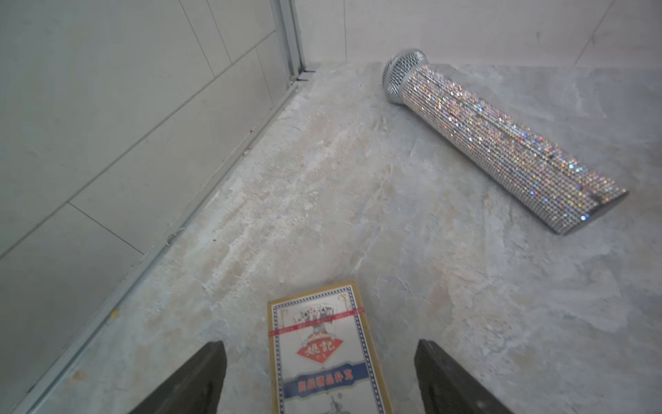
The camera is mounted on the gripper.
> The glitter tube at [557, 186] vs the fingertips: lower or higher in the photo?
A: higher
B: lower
A
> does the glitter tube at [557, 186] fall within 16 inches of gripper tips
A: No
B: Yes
B
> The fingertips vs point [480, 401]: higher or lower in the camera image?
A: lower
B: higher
B
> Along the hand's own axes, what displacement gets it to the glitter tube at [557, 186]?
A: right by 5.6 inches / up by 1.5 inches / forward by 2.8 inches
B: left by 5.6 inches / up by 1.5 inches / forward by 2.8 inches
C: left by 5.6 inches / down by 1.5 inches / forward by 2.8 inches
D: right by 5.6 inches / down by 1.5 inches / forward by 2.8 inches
A
